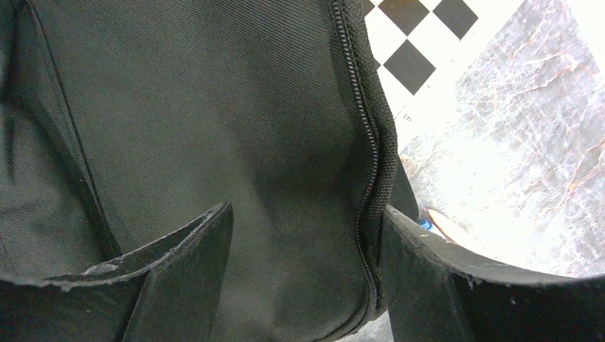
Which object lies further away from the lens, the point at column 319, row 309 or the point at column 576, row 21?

the point at column 576, row 21

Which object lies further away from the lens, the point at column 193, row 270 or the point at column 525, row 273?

the point at column 193, row 270

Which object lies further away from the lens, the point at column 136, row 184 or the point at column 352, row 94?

the point at column 136, row 184

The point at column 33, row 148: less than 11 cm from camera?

no

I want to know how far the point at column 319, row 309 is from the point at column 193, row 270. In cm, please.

10.9 cm

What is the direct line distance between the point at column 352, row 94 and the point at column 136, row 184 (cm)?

12.8 cm

